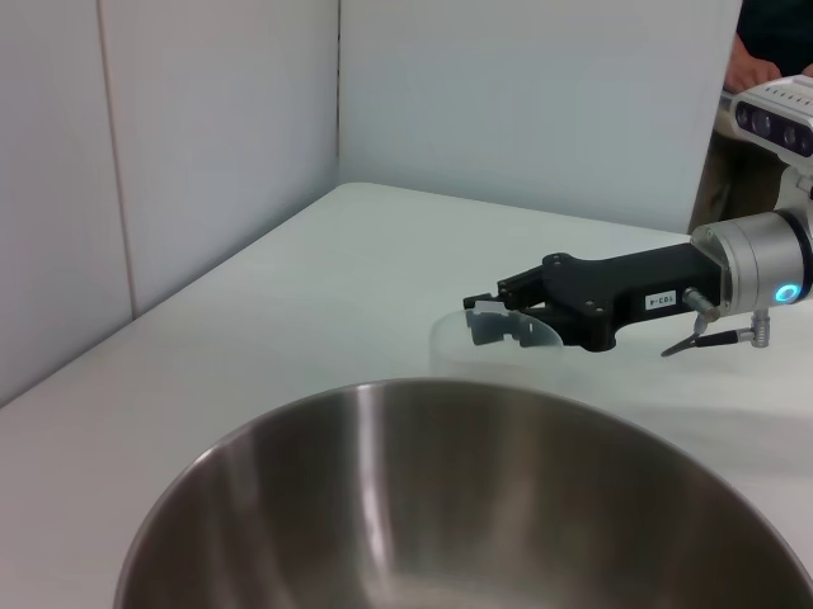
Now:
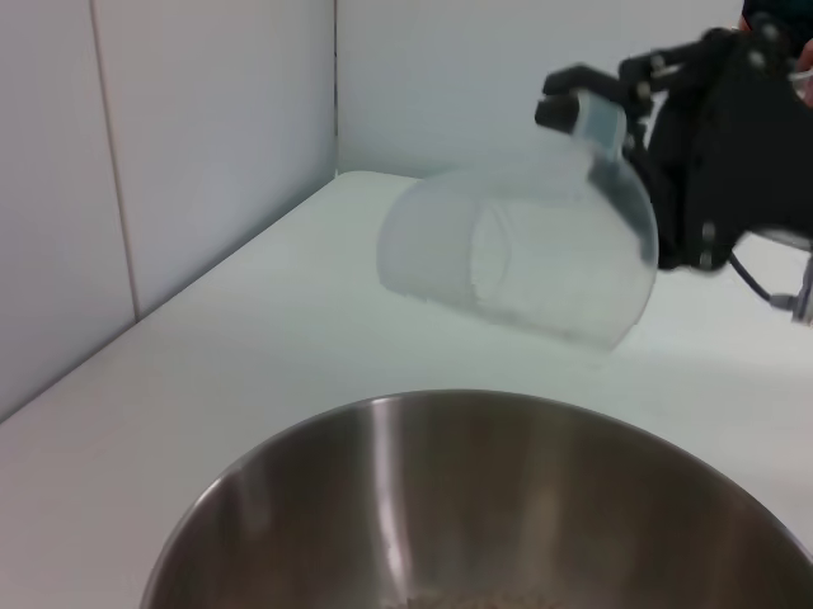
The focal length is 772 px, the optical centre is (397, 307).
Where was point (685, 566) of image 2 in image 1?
[653, 550]
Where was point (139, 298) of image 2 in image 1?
[136, 297]
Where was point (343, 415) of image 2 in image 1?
[330, 399]
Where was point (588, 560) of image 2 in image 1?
[563, 546]
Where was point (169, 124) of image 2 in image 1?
[172, 128]
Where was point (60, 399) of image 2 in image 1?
[58, 388]
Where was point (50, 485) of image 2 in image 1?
[45, 468]
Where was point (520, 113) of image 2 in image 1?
[515, 128]
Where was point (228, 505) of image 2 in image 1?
[215, 479]
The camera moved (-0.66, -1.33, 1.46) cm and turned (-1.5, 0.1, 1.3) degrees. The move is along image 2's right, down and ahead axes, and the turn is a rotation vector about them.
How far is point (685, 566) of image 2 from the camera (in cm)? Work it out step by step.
Same point in image 1: (653, 550)
Lens distortion: small
With the camera's turn undone = (653, 550) rotated by (1.5, -0.1, -1.3) degrees = (655, 522)
Parallax in y = 522 - 566 = -44 px
Pixels from centre = 522 - 307 = 215 px
Depth = (focal length * move down - pixels from centre * move ahead) / parallax = (772 * (-1.33) - 215 * 1.46) / (-44) = (-1026.76 - 313.9) / (-44) = -1340.66 / (-44) = 30.5 cm
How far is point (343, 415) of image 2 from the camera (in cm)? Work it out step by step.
Same point in image 1: (330, 399)
Lens distortion: small
With the camera's turn undone = (330, 399) rotated by (1.5, -0.1, -1.3) degrees = (331, 380)
Parallax in y = 380 - 415 = -35 px
Pixels from centre = 380 - 307 = 73 px
Depth = (focal length * move down - pixels from centre * move ahead) / parallax = (772 * (-1.33) - 73 * 1.46) / (-35) = (-1026.76 - 106.58) / (-35) = -1133.34 / (-35) = 32.4 cm
